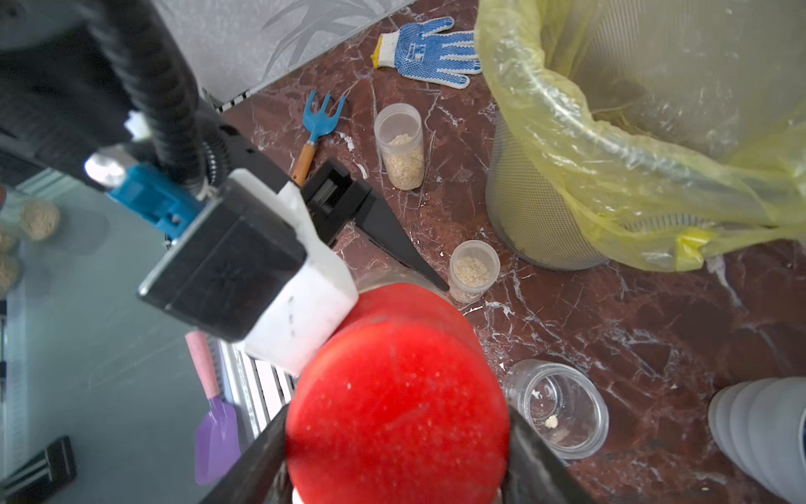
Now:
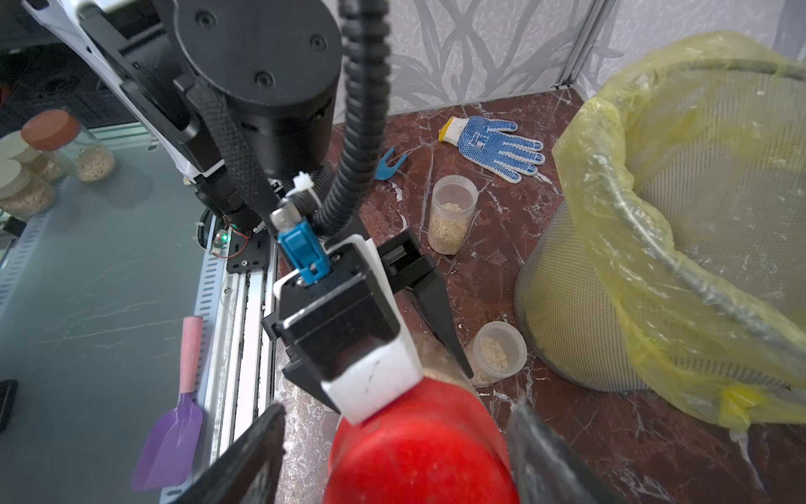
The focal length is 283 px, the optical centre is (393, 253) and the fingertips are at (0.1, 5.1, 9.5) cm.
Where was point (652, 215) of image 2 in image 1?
[566, 91]
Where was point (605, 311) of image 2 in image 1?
[559, 197]
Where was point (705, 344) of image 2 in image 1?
[644, 204]
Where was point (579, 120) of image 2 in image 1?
[483, 2]
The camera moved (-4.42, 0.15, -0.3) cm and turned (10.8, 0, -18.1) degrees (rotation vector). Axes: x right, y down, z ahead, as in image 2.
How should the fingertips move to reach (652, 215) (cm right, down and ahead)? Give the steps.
Same point in image 1: (566, 91)
Lens distortion: small
Corrected for the turn = (566, 91) rotated by (-10.8, 0, 18.1) degrees = (586, 210)
Disparity in x = 586 - 652 = -66 px
Pixels from centre = 586 - 393 = 193 px
Depth = (focal length * move right - pixels from centre * move ahead) / disparity = (283 * (-4.42) - 193 * (-0.3)) / (-66) = (-1250.86 - (-57.9)) / (-66) = -1192.96 / (-66) = 18.1 cm
Right of the camera = (x - centre x) * depth / focal length = (652 - 393) * 18.1 / 283 = 16.6 cm
Down from the camera = (y - centre y) * depth / focal length = (215 - 253) * 18.1 / 283 = -2.4 cm
From the fingertips = (right, down, depth) - fingertips = (16.6, -2.4, 18.1) - (0.1, 5.1, 9.5) = (16.5, -7.5, 8.6) cm
Between the fingers? no
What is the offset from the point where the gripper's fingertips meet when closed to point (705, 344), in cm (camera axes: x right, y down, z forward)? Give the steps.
Same point in image 1: (644, 204)
Lens distortion: small
Corrected for the turn = (644, 204) rotated by (-10.8, 0, 18.1) degrees = (641, 338)
Disparity in x = 641 - 705 = -64 px
Pixels from centre = 641 - 393 = 248 px
Depth = (focal length * move right - pixels from centre * move ahead) / disparity = (283 * (-4.42) - 248 * (-0.3)) / (-64) = (-1250.86 - (-74.4)) / (-64) = -1176.46 / (-64) = 18.4 cm
Right of the camera: about 20.3 cm
Down from the camera: about 5.5 cm
From the fingertips = (right, down, depth) - fingertips = (20.3, 5.5, 18.4) - (0.1, 5.1, 9.5) = (20.2, 0.4, 8.9) cm
Between the fingers? no
